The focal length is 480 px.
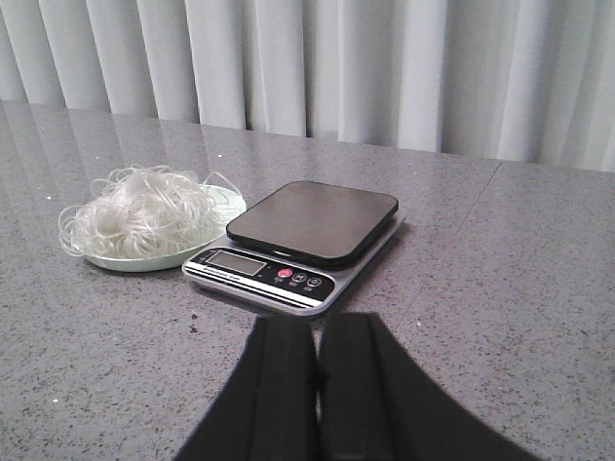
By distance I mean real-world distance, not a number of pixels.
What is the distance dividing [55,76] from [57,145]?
387mm

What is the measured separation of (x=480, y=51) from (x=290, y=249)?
44.6 cm

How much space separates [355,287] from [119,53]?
838 millimetres

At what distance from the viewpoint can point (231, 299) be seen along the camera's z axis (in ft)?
1.384

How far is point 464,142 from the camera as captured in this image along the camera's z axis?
734 mm

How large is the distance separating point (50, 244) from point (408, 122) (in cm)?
52.6

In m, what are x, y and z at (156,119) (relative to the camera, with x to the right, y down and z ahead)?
(-0.318, -0.234, 1.010)

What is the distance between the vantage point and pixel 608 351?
34.4 centimetres

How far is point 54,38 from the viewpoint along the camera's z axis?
1.042m

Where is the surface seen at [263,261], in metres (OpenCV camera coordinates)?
(-0.040, 0.028, 0.432)

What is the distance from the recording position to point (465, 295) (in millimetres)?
409

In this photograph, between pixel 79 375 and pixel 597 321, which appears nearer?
pixel 79 375

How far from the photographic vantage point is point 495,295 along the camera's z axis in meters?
0.407

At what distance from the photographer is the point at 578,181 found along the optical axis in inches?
23.97

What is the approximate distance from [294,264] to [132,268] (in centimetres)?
15.9

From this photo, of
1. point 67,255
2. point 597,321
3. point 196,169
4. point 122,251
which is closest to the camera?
point 597,321

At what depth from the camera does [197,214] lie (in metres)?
0.481

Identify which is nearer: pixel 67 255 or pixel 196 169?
pixel 67 255

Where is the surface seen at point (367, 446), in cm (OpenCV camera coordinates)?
(0.9, 3.2, 7.2)

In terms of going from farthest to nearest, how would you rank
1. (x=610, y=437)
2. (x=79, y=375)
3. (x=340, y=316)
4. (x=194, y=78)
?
(x=194, y=78)
(x=79, y=375)
(x=610, y=437)
(x=340, y=316)

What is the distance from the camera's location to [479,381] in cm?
32.5

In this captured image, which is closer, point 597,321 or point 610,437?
point 610,437

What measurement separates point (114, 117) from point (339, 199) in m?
0.736
